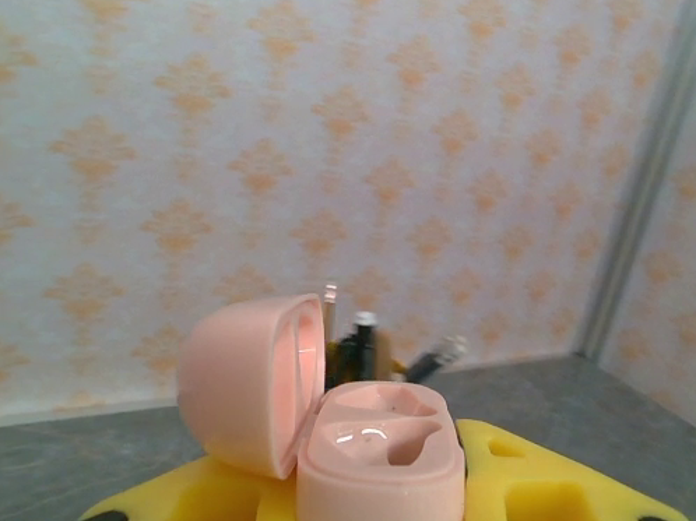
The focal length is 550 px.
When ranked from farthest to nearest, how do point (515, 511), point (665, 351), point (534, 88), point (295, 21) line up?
point (665, 351), point (534, 88), point (295, 21), point (515, 511)

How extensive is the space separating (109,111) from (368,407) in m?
0.432

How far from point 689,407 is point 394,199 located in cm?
50.5

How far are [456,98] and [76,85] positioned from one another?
36.7cm

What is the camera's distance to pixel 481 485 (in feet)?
0.214

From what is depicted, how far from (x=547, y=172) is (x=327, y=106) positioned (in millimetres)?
322

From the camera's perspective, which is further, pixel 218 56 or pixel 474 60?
pixel 474 60

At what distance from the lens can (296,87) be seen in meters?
0.507

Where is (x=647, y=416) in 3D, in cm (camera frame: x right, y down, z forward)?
(36.8, 19.3, 65.8)

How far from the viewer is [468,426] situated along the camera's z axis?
8.2 centimetres

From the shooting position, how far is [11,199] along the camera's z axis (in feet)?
1.429

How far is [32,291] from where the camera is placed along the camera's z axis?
466 mm

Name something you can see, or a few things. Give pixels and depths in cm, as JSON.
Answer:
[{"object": "pale pink charging case", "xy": [380, 488], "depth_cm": 5.7}]

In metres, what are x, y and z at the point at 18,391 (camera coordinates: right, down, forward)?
(-0.285, 0.114, 0.489)

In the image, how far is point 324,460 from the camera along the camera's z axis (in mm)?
62

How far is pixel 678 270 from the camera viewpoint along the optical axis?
73.8cm

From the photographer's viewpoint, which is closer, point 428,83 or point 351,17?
point 351,17

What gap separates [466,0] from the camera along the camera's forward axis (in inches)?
21.74
